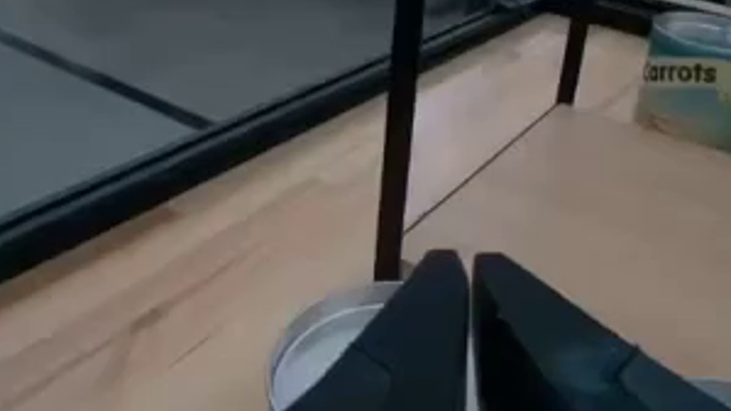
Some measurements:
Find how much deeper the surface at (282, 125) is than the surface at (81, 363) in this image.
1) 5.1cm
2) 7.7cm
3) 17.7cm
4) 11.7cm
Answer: 3) 17.7cm
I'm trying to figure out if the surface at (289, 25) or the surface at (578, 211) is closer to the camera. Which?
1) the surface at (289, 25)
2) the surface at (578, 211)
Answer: 2) the surface at (578, 211)
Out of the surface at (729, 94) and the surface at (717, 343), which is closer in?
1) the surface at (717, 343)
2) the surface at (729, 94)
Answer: 1) the surface at (717, 343)
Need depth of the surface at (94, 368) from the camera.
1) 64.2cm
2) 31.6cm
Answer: 2) 31.6cm
